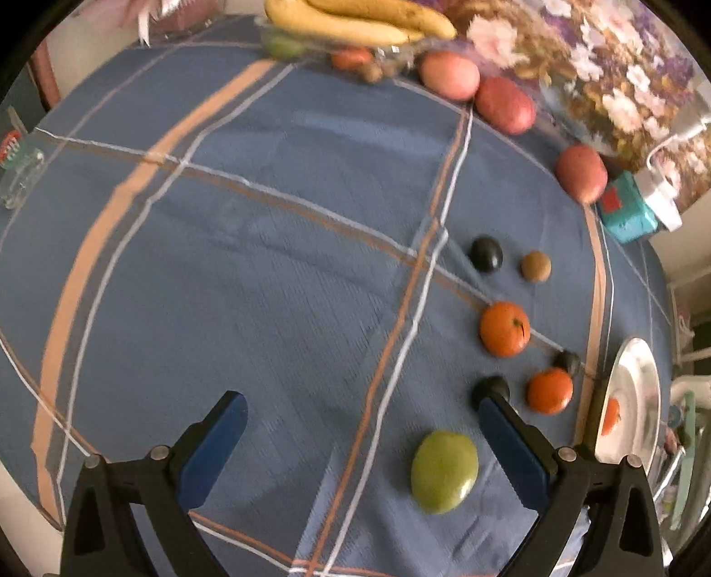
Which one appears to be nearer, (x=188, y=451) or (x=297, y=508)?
(x=188, y=451)

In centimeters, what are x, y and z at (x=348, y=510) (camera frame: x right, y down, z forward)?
(-0.5, 13.2, 12.8)

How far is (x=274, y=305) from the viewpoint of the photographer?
159 mm

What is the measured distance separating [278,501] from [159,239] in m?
0.183

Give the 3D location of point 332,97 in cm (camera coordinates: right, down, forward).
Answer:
(-2.3, -19.0, 23.0)

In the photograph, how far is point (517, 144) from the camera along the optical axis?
282mm

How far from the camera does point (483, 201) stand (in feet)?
0.739

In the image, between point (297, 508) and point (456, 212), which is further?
point (456, 212)

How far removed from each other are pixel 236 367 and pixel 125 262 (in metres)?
0.112

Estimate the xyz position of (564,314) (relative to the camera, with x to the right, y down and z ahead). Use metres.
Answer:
(0.198, 0.021, 0.212)

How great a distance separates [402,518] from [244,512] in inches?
3.92

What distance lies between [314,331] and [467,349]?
0.104m

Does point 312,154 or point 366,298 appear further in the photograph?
point 312,154

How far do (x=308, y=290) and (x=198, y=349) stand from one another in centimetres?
7.6

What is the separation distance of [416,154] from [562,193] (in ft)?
0.711

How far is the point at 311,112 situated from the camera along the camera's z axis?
21.7 cm

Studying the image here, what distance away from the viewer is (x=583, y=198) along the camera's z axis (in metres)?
0.263

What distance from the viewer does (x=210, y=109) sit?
0.199m

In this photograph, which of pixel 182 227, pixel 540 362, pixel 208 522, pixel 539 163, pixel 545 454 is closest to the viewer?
pixel 545 454

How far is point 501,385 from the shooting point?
0.155 metres

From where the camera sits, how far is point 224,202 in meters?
0.173

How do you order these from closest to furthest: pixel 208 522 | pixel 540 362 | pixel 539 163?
pixel 208 522 < pixel 540 362 < pixel 539 163

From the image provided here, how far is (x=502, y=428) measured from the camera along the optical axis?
0.265 feet
